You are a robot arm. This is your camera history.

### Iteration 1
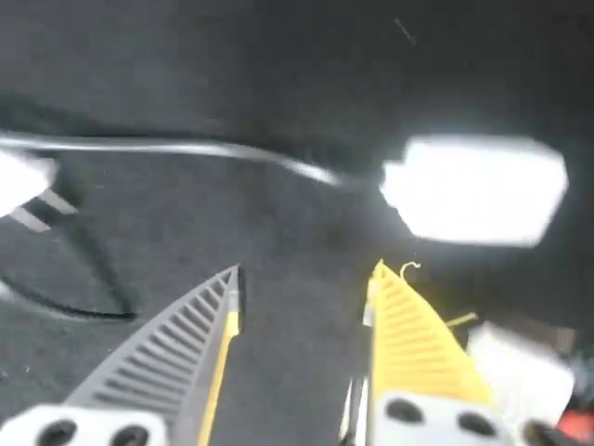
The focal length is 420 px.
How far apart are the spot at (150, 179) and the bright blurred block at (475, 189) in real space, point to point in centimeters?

12.1 centimeters.

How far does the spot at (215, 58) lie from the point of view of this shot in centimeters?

13.4 centimeters.

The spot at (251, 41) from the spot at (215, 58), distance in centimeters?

1.3 centimeters.

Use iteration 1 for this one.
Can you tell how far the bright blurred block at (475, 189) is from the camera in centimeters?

16.2 centimeters.

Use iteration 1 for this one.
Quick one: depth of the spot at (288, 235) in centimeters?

16.5 centimeters.


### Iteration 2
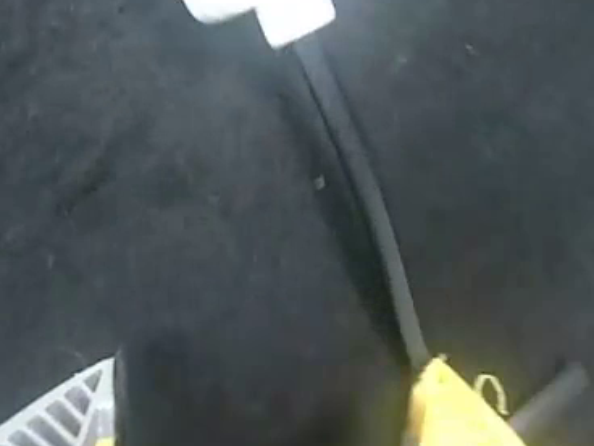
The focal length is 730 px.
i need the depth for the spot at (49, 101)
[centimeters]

12.8 centimeters.

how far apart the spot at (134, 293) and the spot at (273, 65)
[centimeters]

5.0 centimeters.

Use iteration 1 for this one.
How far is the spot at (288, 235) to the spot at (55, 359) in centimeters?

11.7 centimeters.

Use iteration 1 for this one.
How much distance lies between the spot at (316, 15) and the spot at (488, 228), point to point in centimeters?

10.6 centimeters.

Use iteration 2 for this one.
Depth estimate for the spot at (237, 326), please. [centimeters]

14.1 centimeters.

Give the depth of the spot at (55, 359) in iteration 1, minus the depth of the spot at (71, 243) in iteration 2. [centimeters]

5.3 centimeters.

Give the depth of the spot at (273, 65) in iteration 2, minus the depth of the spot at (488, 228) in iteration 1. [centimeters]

-3.1 centimeters.

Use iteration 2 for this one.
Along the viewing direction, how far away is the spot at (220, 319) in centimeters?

14.0 centimeters.

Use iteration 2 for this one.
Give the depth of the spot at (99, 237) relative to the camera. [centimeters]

13.2 centimeters.

